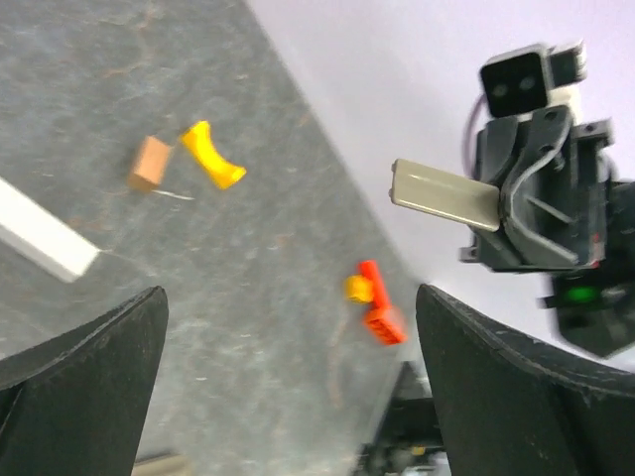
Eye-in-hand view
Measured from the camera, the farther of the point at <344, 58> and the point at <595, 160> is the point at <344, 58>.
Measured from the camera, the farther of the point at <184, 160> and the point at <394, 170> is the point at <184, 160>.
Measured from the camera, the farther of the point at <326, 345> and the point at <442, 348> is the point at <326, 345>.
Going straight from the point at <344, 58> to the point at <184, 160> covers 372 millimetres.
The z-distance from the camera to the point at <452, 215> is 210 millimetres.
